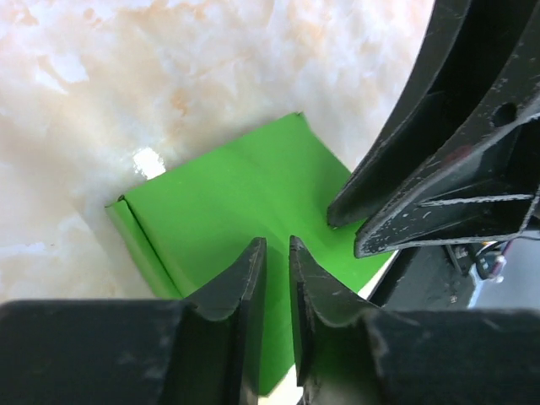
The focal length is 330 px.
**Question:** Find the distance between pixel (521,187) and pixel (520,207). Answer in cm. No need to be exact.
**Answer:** 1 centimeter.

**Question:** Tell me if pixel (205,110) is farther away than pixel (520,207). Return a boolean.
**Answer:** True

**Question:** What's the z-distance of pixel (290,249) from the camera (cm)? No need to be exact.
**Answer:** 13 centimeters.

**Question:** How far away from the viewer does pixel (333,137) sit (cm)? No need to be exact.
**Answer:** 27 centimeters.

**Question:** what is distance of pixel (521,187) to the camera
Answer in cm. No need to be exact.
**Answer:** 14 centimeters.

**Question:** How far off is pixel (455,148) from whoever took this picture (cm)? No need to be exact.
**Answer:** 13 centimeters.

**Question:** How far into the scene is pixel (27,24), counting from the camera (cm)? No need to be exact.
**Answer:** 15 centimeters.

